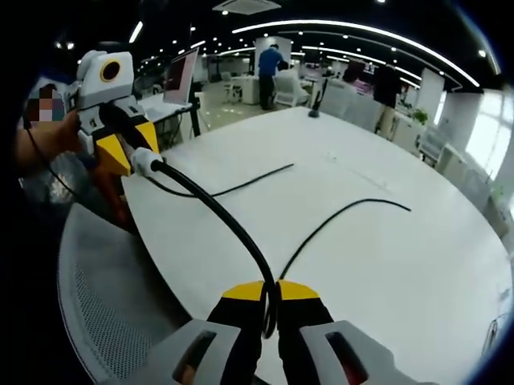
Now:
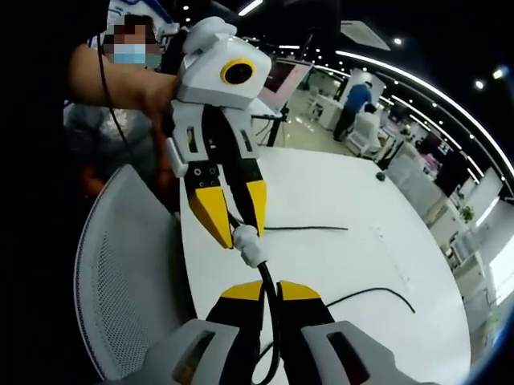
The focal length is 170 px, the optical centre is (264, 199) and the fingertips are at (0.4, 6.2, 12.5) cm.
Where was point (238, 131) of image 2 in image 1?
[127, 107]
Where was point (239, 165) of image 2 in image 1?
[129, 122]
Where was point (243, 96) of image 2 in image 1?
[123, 85]
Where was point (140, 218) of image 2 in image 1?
[101, 241]
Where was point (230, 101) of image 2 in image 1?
[115, 93]
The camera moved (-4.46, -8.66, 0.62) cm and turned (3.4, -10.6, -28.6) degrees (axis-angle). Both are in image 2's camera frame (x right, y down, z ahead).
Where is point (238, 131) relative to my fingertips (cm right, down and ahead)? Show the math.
In image 1: (127, 107)
Lens distortion: too large to triangulate
Depth by eye ≈ 15.6 cm
Right of the camera ≈ -2.5 cm
Down from the camera ≈ -6.7 cm
Offset = (right, down, depth) - fingertips = (-2.5, -6.7, 15.6) - (0.4, 6.2, 12.5) = (-2.9, -12.9, 3.1) cm
Between the fingers? no
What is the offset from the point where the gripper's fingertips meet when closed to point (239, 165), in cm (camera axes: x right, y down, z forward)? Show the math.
In image 1: (129, 122)
Lens distortion: too large to triangulate
Depth by eye ≈ 14.9 cm
Right of the camera = (x - centre x) * depth / focal length = (239 - 264) * 14.9 / 170 = -2.2 cm
Down from the camera = (y - centre y) * depth / focal length = (165 - 199) * 14.9 / 170 = -3.0 cm
Offset = (right, down, depth) - fingertips = (-2.2, -3.0, 14.9) - (0.4, 6.2, 12.5) = (-2.6, -9.2, 2.4) cm
Between the fingers? no
